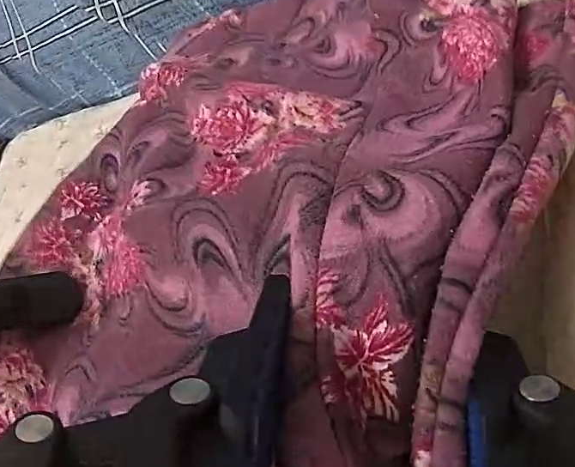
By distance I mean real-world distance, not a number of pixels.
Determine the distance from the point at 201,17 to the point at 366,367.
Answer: Looks like 11.1 inches.
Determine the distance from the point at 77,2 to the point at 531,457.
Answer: Looks like 16.1 inches.
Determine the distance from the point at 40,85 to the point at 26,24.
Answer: Looks like 2.7 inches.
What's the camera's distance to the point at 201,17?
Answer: 12.6 inches, roughly.
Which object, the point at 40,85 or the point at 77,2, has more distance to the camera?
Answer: That's the point at 40,85.
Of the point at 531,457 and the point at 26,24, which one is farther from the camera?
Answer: My answer is the point at 26,24.
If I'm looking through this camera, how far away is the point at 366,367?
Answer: Depth: 4.0 inches.
